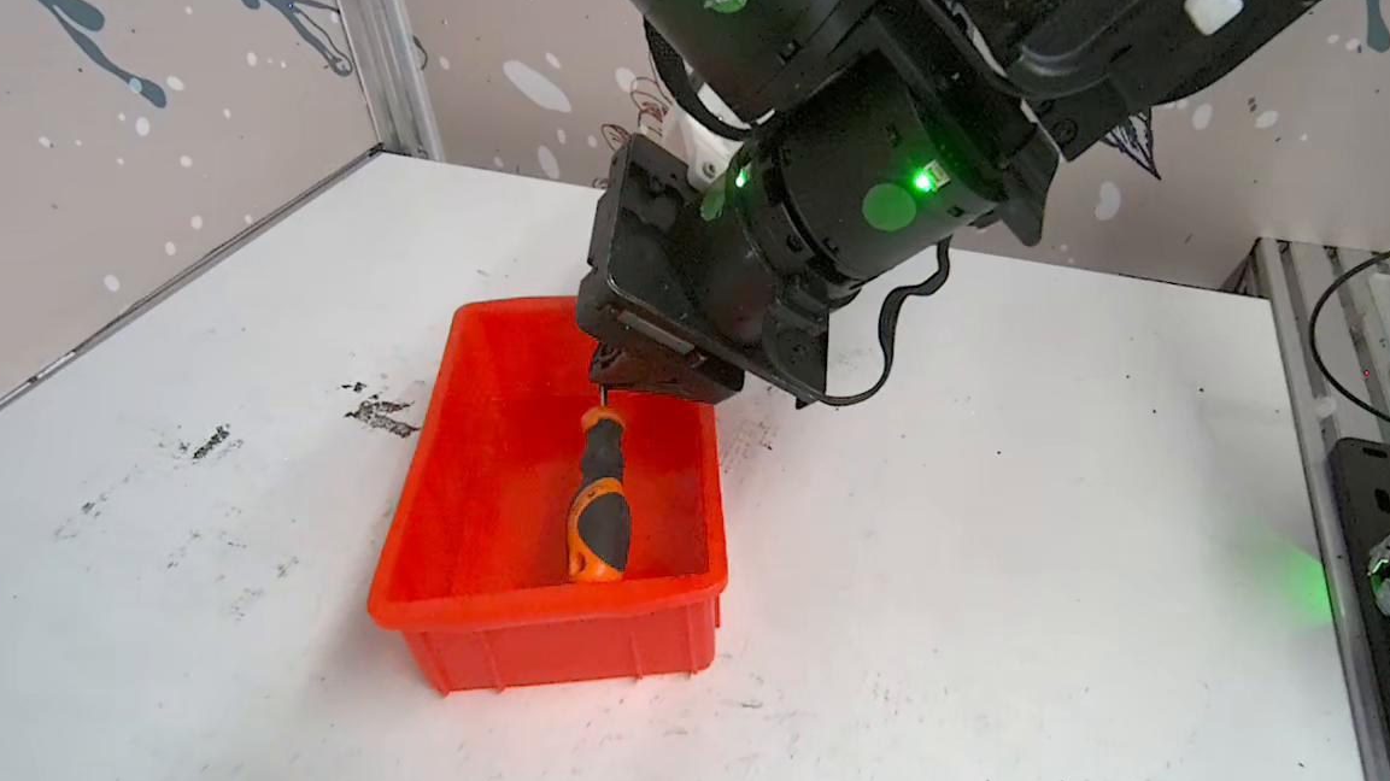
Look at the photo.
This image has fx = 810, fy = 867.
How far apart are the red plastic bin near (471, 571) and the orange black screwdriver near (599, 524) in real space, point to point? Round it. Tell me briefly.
9 cm
